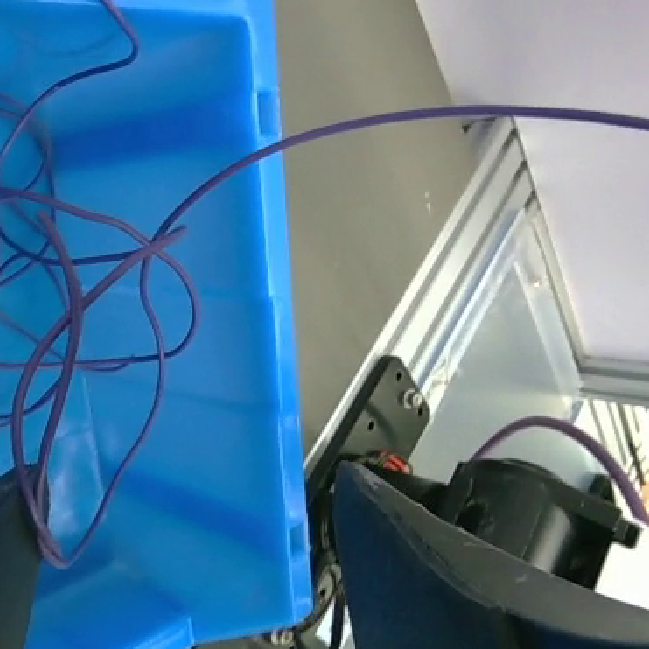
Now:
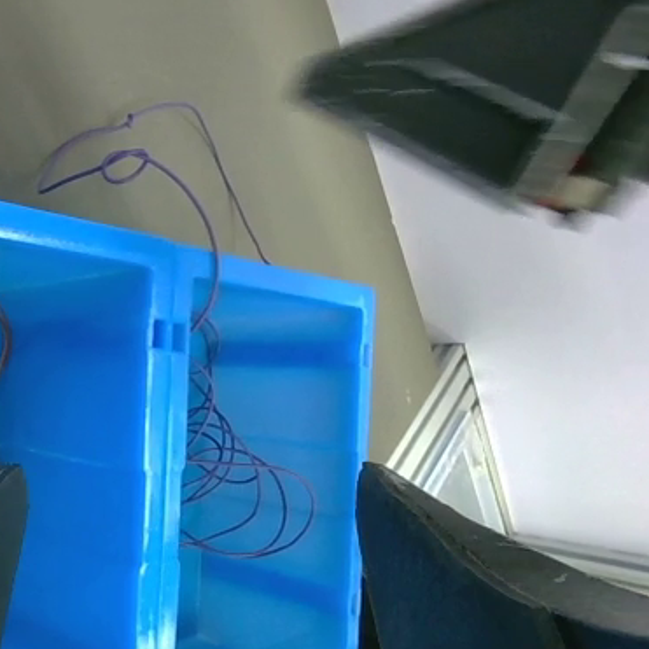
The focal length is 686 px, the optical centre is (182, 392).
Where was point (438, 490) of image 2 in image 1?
[476, 326]
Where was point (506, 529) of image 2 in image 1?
[575, 354]
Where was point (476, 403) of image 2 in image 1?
[532, 196]
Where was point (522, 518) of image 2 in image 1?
[597, 338]
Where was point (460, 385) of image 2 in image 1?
[509, 175]
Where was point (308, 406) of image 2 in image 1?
[201, 264]
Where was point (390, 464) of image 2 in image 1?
[405, 302]
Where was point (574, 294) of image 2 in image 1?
out of view
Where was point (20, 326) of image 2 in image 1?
out of view
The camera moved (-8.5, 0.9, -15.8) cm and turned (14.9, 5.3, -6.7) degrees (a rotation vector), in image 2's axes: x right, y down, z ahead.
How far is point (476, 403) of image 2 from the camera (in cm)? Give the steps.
Match in image 1: (532, 196)
Lens distortion: small
With the camera's turn undone = (532, 196) rotated by (-14.9, -5.3, 6.7) degrees = (455, 418)
Disparity in x = 455 − 476 = -21 px
Pixels from centre = 455 − 182 = 273 px
Depth = (focal length × move right − pixels from centre × move ahead) ÷ disparity = (686 × (-8.5) − 273 × (-15.8)) ÷ (-21) = (-5831 − (-4313.4)) ÷ (-21) = -1517.6 ÷ (-21) = 72.3 cm
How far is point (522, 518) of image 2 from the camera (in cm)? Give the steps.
Match in image 1: (597, 338)
Lens distortion: small
With the camera's turn undone = (597, 338) rotated by (-14.9, -5.3, 6.7) degrees = (516, 560)
Disparity in y = 560 − 518 = 42 px
Pixels from centre = 560 − 392 = 168 px
Depth = (focal length × move down − pixels from centre × move ahead) ÷ disparity = (686 × 0.9 − 168 × (-15.8)) ÷ 42 = (617.4 − (-2654.4)) ÷ 42 = 3271.8 ÷ 42 = 77.9 cm
